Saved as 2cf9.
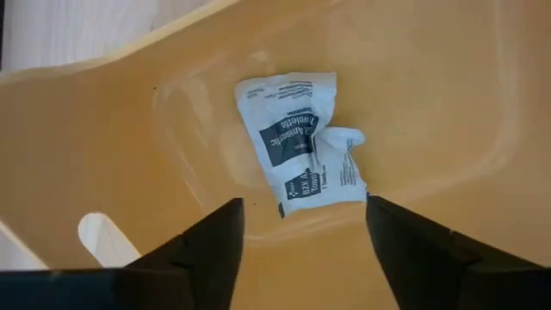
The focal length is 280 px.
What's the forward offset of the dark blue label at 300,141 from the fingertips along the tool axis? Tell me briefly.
38 mm more.

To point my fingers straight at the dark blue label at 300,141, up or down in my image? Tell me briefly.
The answer is up.

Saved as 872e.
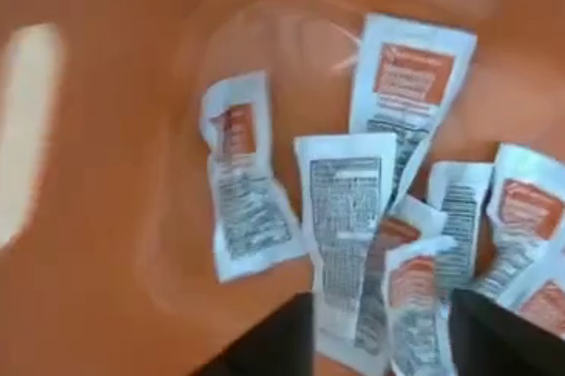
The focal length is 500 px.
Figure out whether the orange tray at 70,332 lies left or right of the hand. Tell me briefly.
That's left.

